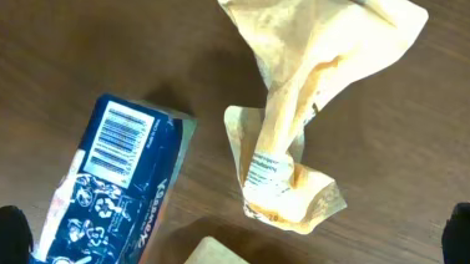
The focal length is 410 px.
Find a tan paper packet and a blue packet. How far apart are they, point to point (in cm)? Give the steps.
Tan paper packet: at (327, 28), depth ~ 26.9 cm
Blue packet: at (111, 196), depth ~ 24.2 cm
Gap in the image plane ~ 17.0 cm
Depth gap = 26.9 - 24.2 = 2.7 cm
Total distance = sqrt(gap in the image plane**2 + depth gap**2) = sqrt(17.0**2 + 2.7**2) = 17.2 cm
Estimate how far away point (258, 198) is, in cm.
24.5
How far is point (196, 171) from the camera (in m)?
0.313
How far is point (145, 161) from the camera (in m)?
0.243
